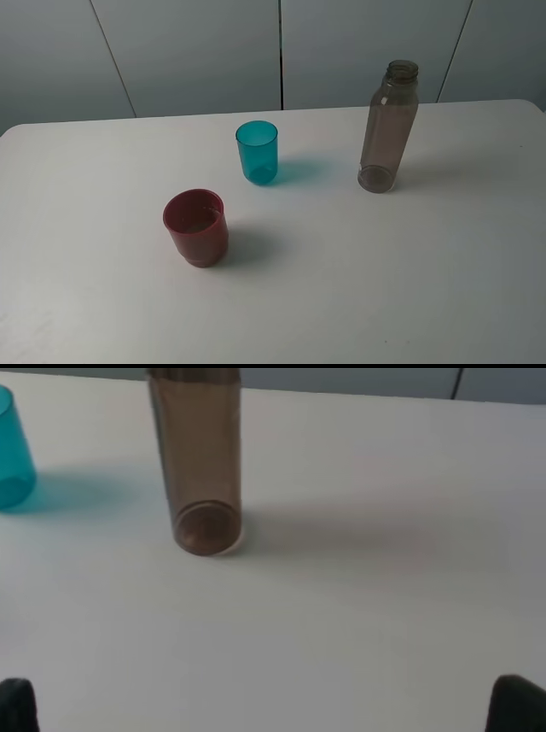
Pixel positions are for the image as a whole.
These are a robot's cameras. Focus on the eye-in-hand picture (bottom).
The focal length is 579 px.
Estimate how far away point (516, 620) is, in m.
0.444
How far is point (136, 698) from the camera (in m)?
0.406
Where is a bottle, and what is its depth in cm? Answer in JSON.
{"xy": [195, 450], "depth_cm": 40.2}
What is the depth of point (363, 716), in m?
0.395
